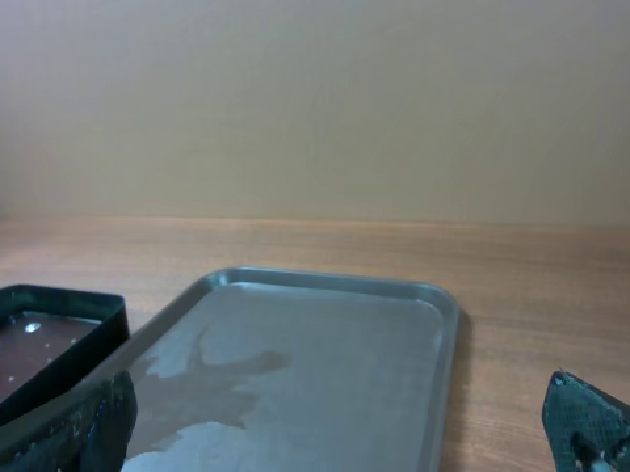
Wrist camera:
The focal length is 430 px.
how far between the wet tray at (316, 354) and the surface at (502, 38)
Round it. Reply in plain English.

Just about 42 cm.

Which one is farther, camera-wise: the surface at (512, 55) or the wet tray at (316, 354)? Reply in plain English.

The surface at (512, 55) is further.

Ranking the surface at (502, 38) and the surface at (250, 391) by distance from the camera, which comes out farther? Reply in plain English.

The surface at (502, 38) sits farther back.

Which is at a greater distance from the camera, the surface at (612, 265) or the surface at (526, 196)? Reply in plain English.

I'd go with the surface at (526, 196).

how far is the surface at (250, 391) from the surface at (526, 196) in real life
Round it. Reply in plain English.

It's about 43 cm.

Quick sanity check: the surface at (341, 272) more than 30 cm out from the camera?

Yes

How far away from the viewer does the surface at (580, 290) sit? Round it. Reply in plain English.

Depth: 42 cm.

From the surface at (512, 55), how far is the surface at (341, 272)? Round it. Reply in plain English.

The distance is about 33 cm.

